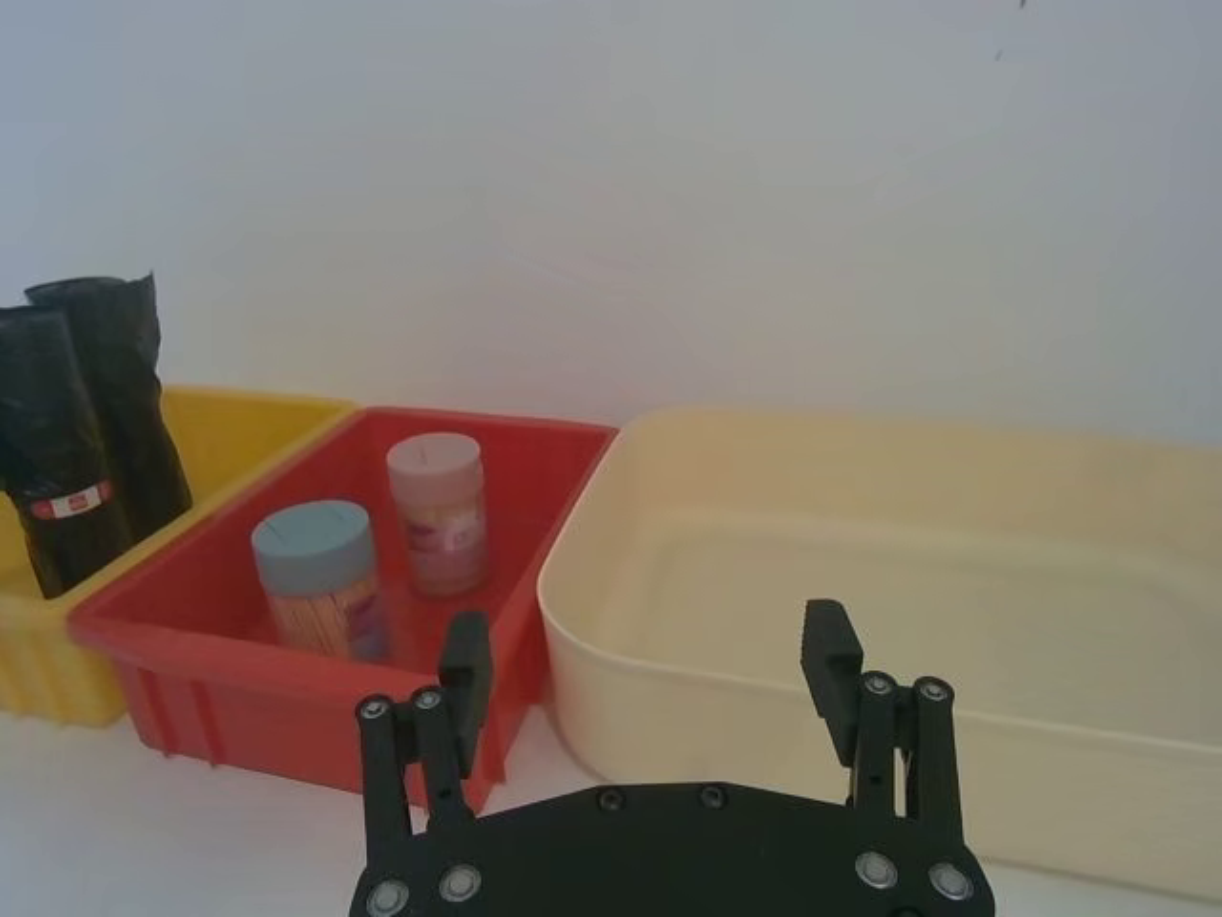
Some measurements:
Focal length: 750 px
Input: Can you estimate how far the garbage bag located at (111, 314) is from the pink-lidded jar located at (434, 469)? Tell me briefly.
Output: Estimated: 7.0 inches.
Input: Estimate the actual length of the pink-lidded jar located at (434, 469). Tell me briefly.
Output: Somewhere around 3.5 inches.
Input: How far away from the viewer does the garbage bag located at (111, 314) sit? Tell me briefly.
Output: Somewhere near 14.7 inches.
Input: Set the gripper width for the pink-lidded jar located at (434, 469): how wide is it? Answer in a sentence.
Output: I'd say 1.7 inches.
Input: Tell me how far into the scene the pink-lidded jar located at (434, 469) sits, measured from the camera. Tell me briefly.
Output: Looks like 15.1 inches.
